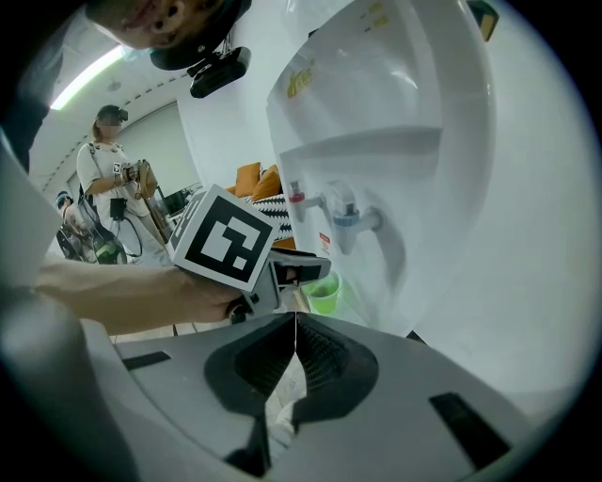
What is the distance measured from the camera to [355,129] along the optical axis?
0.083 m

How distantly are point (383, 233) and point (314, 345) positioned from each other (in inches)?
4.95

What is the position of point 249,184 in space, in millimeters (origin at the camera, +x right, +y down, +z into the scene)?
(-640, -778, 1741)

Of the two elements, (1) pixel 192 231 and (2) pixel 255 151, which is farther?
(2) pixel 255 151

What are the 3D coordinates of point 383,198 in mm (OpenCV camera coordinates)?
(82, -45, 123)

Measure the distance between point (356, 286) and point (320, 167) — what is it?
19.9cm

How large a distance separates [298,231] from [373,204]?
197 mm

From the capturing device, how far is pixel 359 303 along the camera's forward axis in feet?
0.750

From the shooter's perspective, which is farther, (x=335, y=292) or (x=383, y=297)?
(x=335, y=292)

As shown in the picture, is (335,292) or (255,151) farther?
(255,151)

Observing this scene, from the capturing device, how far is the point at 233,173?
2.286 meters

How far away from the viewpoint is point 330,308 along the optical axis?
0.837 ft

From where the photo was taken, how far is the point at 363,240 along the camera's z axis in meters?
0.174

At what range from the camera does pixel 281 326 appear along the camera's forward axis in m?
0.085

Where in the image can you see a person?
(108, 178)

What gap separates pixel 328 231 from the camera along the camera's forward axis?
0.248 metres

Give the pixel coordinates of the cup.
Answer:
(325,294)

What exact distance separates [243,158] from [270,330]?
110.40 inches

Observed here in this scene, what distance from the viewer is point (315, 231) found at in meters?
0.294
